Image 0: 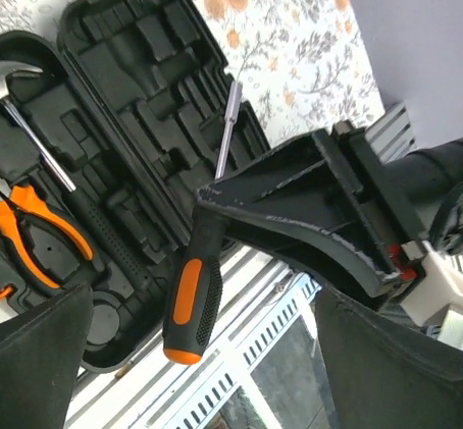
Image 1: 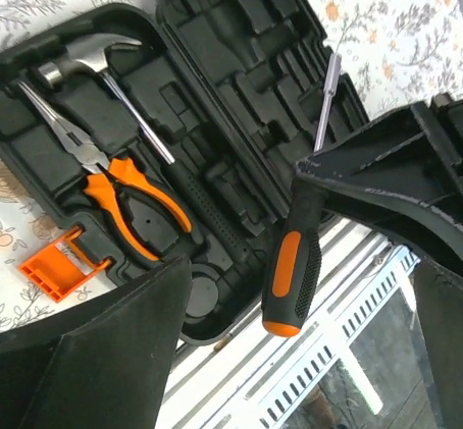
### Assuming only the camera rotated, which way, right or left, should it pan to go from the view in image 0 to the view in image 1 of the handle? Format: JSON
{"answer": "left"}

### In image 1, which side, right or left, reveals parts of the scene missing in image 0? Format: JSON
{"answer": "left"}

